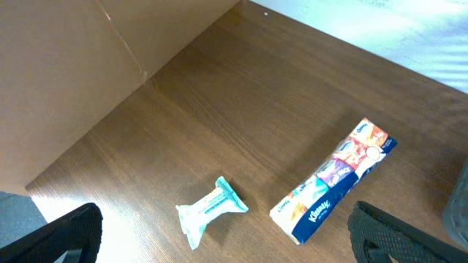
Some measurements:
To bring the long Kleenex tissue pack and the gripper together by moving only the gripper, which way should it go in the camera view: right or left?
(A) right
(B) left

(A)

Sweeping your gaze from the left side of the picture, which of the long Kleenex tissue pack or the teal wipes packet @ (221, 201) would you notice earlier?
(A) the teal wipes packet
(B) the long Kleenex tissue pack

(A)

